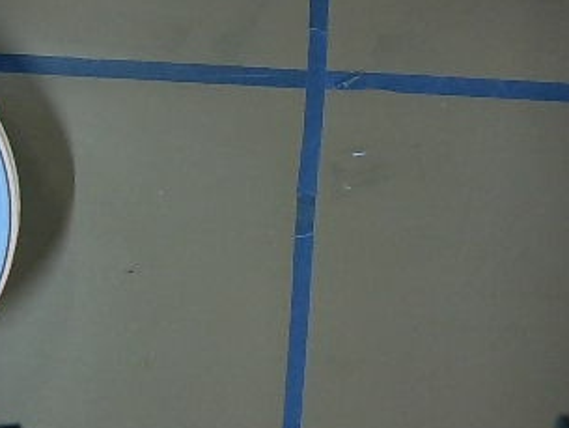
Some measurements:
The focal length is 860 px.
Question: What's the distance from my viewpoint to the cream-white plate at x=13, y=221?
Options: 94.8 centimeters | 206.9 centimeters | 43.4 centimeters | 451.4 centimeters
Answer: 43.4 centimeters

Question: Measure the cream-white plate at x=13, y=221 to pixel x=474, y=359, straight line.
Options: 47.4 centimeters | 8.0 centimeters | 26.2 centimeters | 14.5 centimeters
Answer: 26.2 centimeters

Question: What's the distance to pixel x=452, y=228 from the camera position?
Options: 48.0 centimeters | 15.8 centimeters | 27.5 centimeters
Answer: 48.0 centimeters

Question: Camera-to-pixel x=558, y=14 range?
Options: 46.1 centimeters | 28.9 centimeters
Answer: 46.1 centimeters

Question: I'd like to know the distance between pixel x=558, y=14 and pixel x=137, y=217.
Options: 16.6 centimeters | 25.1 centimeters | 11.0 centimeters
Answer: 25.1 centimeters

Question: What's the distance from my viewpoint to pixel x=137, y=217?
Options: 28.5 centimeters | 77.5 centimeters | 47.0 centimeters | 127.8 centimeters
Answer: 47.0 centimeters

